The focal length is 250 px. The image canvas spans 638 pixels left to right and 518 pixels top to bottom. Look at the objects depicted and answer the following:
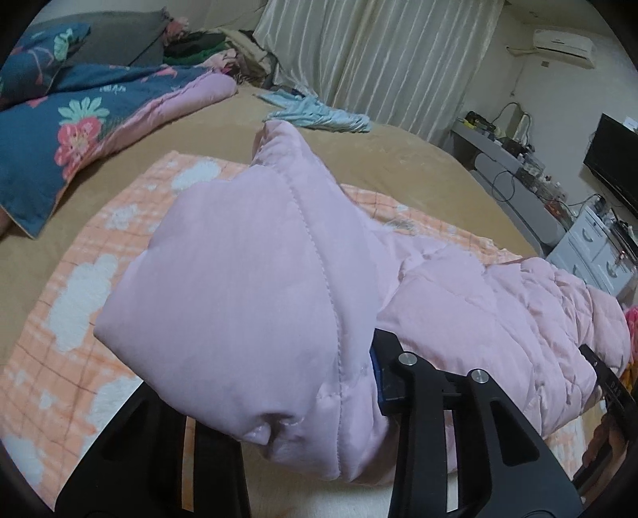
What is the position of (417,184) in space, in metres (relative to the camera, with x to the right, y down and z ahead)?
(0.302, -0.211, 0.686)

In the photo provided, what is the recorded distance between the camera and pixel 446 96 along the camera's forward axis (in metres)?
1.933

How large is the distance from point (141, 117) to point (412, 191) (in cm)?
75.6

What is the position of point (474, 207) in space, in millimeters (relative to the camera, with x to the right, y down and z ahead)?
(546, -161, 727)

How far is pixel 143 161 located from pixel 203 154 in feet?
0.475

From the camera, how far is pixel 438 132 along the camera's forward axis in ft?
7.360

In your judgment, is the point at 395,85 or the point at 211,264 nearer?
the point at 211,264

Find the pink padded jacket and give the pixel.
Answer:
(471, 303)

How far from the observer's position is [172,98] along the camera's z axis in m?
0.560

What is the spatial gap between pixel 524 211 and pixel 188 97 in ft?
6.551

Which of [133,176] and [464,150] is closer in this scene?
[133,176]

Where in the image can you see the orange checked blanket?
(76, 287)

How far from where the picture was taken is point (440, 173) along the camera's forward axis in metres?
0.882

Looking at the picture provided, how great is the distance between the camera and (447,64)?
167.8 centimetres

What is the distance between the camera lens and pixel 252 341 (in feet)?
0.182

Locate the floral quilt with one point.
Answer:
(60, 128)

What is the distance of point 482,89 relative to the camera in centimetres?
183.5

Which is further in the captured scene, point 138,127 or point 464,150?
point 464,150

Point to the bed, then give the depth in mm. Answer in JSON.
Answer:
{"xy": [403, 167], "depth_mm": 763}

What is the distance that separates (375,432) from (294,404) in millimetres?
41

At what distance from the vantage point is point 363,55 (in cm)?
175.9
